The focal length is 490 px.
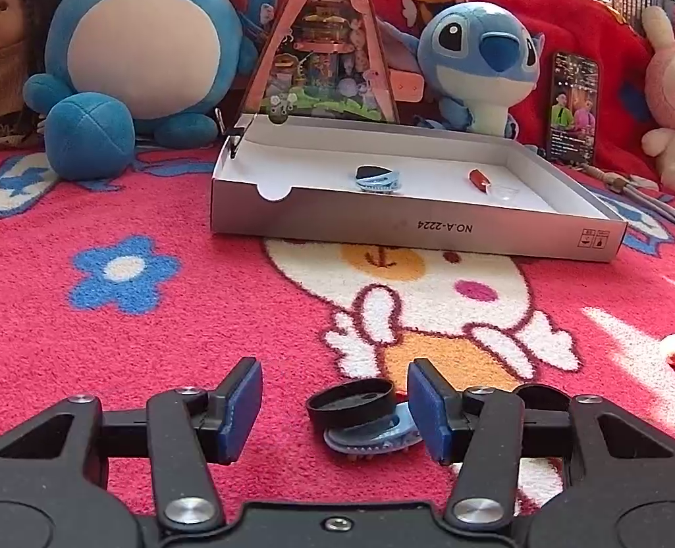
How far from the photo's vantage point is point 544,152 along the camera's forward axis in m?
0.60

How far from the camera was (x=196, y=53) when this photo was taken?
0.41m

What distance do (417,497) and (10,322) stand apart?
19.1 cm

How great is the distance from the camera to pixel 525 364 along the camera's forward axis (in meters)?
0.22

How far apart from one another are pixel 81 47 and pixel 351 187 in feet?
0.90

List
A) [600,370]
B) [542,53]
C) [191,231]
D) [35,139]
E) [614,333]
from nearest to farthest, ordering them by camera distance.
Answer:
[600,370] → [614,333] → [191,231] → [35,139] → [542,53]

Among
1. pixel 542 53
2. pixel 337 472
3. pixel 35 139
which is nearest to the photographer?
pixel 337 472

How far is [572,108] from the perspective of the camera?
584mm

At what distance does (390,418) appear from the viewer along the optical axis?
0.17 meters

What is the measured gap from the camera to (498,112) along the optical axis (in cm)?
50.5

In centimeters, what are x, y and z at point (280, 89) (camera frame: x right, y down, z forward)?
(-5.9, -19.1, 48.1)

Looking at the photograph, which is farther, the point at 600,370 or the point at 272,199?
the point at 272,199

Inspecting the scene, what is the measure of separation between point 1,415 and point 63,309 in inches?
2.84

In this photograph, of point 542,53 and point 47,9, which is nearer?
point 47,9

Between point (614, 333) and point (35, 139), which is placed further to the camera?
point (35, 139)

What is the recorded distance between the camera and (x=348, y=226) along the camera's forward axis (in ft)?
0.98

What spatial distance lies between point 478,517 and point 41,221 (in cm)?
32.0

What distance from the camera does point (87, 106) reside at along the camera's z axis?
1.066 feet

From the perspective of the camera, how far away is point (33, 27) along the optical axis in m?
0.37

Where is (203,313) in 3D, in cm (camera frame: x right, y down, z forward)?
(-6.3, 1.9, 22.7)

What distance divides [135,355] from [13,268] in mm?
108

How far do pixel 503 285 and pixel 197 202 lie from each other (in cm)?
21.0

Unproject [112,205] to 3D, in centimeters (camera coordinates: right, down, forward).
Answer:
(-15.4, -4.6, 30.9)
